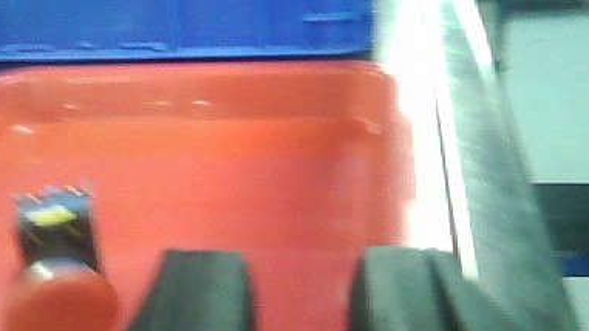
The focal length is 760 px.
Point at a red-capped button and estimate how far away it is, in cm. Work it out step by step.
Location: (57, 277)
Edges: (20, 275), (111, 285)
Size in the image = √((111 − 20)² + (285 − 275)²) = 92 px
Physical size ≈ 3.1 cm
Distance from the camera = focal length × physical size / size in the image = 760 × 3.1 / 92 = 25.6 cm
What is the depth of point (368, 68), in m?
0.426
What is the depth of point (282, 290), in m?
0.305
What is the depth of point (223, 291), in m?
0.095
